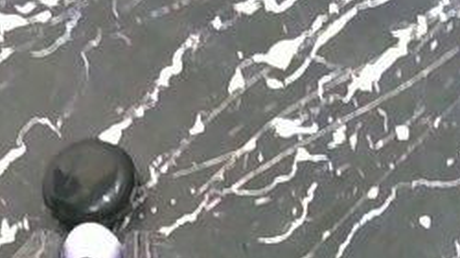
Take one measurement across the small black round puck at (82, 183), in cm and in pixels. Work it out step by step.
Real size ≈ 4.9 cm
Endpoints: (43, 183), (137, 183)
Size in pixels = 137 - 43 = 94 px
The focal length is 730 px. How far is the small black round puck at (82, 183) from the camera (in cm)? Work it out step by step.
Distance = focal length · real size / size in pixels = 730 · 4.9 / 94 = 38.1 cm
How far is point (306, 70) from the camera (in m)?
0.388
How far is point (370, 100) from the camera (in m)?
0.368
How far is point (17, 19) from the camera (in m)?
0.467
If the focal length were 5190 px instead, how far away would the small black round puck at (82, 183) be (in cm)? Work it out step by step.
Distance = focal length · real size / size in pixels = 5190 · 4.9 / 94 = 270.5 cm
